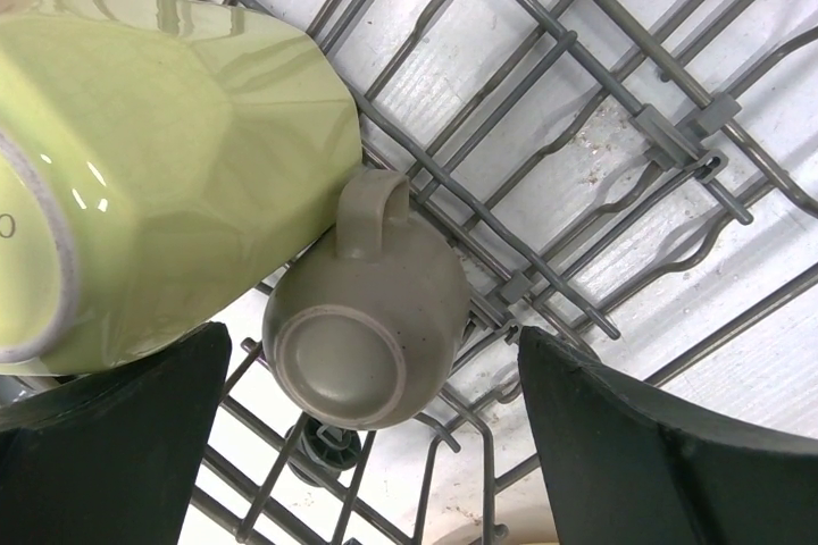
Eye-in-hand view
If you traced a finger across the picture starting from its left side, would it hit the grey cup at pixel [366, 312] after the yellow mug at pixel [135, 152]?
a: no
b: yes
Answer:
b
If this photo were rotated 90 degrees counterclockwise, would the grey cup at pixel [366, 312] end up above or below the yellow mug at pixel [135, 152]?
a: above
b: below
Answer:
a
